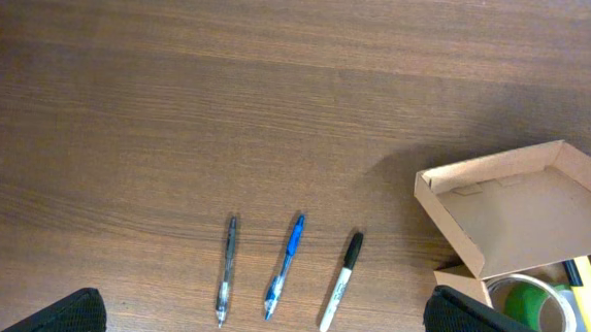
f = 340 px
Operator check: the grey pen at pixel (225, 284) left or right of TCP?
Left.
Closer to the jaws, the blue pen at pixel (273, 293) or is it the tape roll at pixel (560, 302)?
The blue pen.
How far to go forward till I'm level with the grey pen at pixel (225, 284) (centimeters)? Roughly is fine.
About 27 centimetres.
